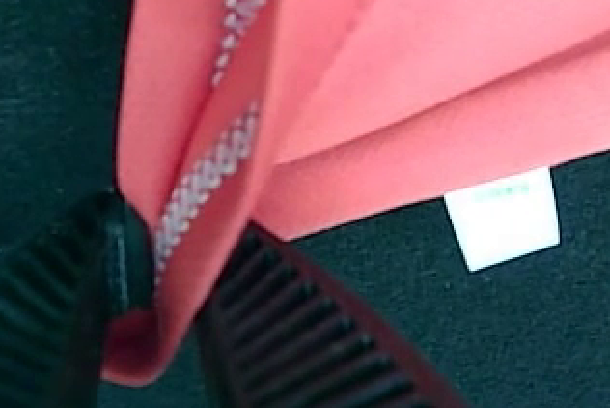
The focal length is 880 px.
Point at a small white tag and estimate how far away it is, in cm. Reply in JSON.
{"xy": [499, 217], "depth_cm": 18.4}
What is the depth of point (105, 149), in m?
0.157
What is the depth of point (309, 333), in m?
0.100
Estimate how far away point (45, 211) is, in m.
0.165
